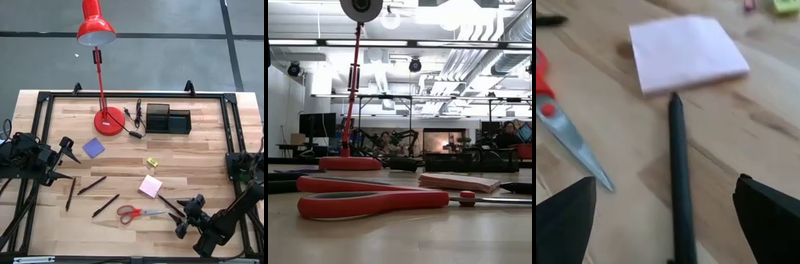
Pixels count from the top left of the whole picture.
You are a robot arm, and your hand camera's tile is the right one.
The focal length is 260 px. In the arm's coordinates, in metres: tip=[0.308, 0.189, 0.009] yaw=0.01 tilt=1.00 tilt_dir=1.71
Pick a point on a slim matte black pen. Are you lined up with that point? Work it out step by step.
Slim matte black pen: at (678, 165)
Where the gripper would land, going straight down: (673, 202)
Error right in the picture ≈ 0.004 m
Error up in the picture ≈ 0.019 m
Picture right, in the arm's axes = (cos(yaw), sin(yaw)) = (cos(0.01), sin(0.01)) = (1.000, 0.010)
Picture up, in the arm's axes = (-sin(yaw), cos(yaw)) = (-0.010, 1.000)
Move = error right × picture right + error up × picture up = 0.004 × (1.000, 0.010) + 0.019 × (-0.010, 1.000) = (0.004, 0.019) m
Goal = tip + move = (0.308, 0.189) + (0.004, 0.019) = (0.312, 0.208) m
Distance to move = √(0.004² + 0.019²) = 0.019 m
Lined up (within 0.02 m)? 0.019 < 0.02, so yes
